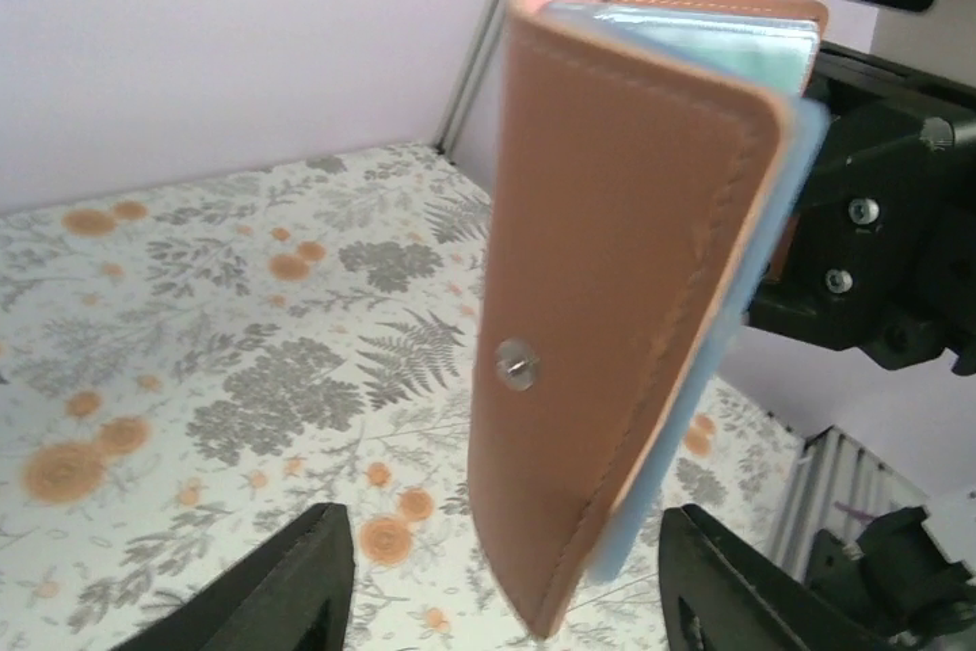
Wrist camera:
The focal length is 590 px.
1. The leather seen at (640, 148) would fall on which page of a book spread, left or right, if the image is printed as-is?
Right.
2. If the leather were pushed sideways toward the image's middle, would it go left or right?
Left.
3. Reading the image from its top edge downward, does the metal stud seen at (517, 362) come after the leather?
Yes.
